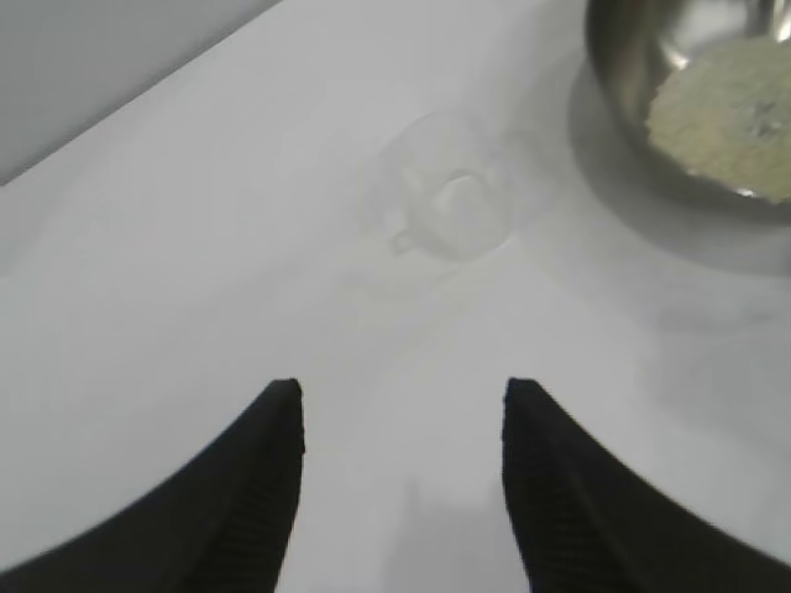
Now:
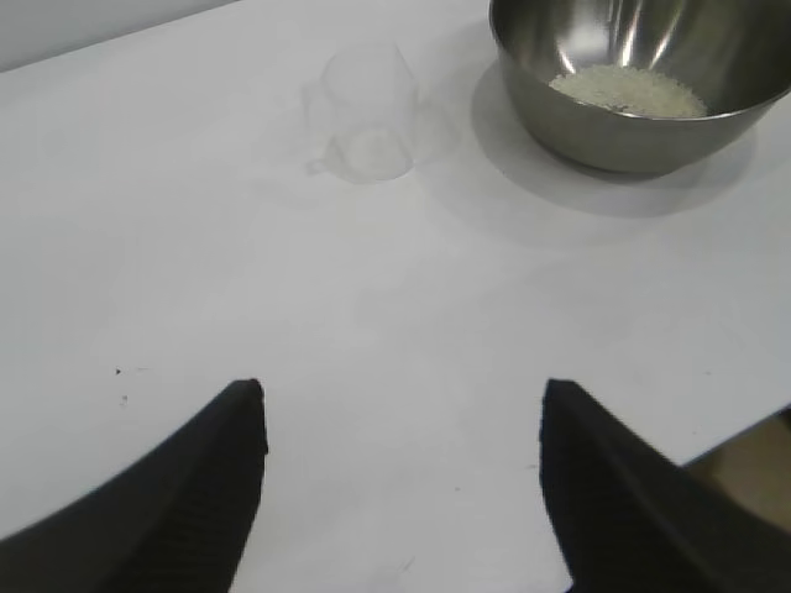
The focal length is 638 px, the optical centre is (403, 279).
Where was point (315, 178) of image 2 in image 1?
[404, 256]
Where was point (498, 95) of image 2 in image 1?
[601, 104]
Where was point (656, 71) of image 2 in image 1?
out of view
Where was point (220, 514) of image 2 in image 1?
on the gripper
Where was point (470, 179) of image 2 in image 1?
[581, 235]
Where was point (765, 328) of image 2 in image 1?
out of view
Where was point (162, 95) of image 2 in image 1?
[220, 164]
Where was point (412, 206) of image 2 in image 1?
[518, 282]
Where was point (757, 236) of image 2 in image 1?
out of view
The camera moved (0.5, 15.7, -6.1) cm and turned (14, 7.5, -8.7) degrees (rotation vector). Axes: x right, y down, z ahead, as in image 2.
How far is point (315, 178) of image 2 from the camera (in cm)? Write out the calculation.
Same point in image 1: (404, 256)
Lens distortion: small
Without the rotation = (404, 256) rotated by (-14, -7.5, 8.7) degrees = (311, 408)
Disparity in y = 408 - 178 = 230 px
Pixels from centre = 408 - 279 = 129 px
Depth = (focal length * move down - pixels from centre * move ahead) / disparity = (638 * 15.7 - 129 * (-6.1)) / 230 = (10016.6 - (-786.9)) / 230 = 10803.5 / 230 = 47.0 cm
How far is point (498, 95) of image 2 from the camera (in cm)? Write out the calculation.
Same point in image 1: (601, 104)
Lens distortion: small
Without the rotation = (601, 104) rotated by (-14, -7.5, 8.7) degrees = (519, 290)
Disparity in y = 290 - 95 = 195 px
Pixels from centre = 290 - 279 = 11 px
Depth = (focal length * move down - pixels from centre * move ahead) / disparity = (638 * 15.7 - 11 * (-6.1)) / 195 = (10016.6 - (-67.1)) / 195 = 10083.7 / 195 = 51.7 cm
